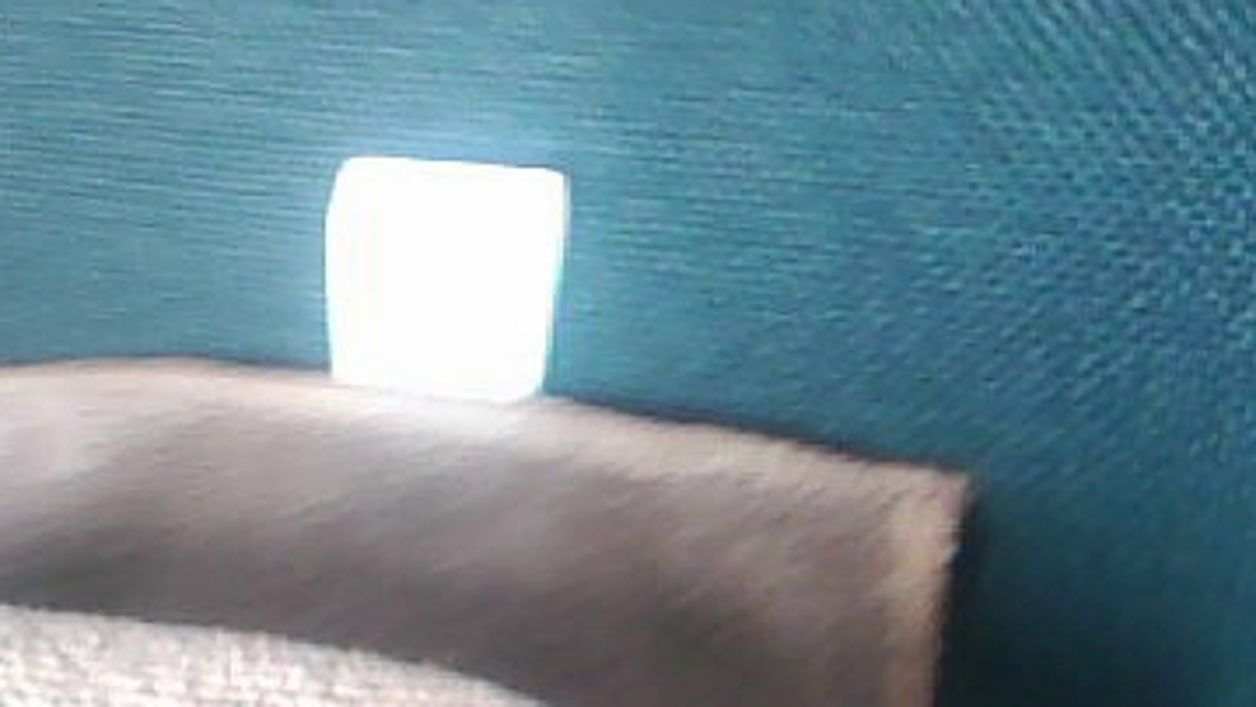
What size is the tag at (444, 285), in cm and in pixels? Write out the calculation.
Real size ~ 2.6 cm
Endpoints: (438, 398), (451, 164)
Size in pixels = sqrt((451 - 438)**2 + (398 - 164)**2) = 234 px
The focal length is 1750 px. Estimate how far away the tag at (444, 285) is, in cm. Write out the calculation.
Depth = focal length * real size / size in pixels = 1750 * 2.6 / 234 = 19.4 cm
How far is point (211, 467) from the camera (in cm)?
19.8
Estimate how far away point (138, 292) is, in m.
0.214
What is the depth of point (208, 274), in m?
0.209
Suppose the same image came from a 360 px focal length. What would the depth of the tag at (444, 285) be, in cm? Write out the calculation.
Depth = focal length * real size / size in pixels = 360 * 2.6 / 234 = 4.0 cm
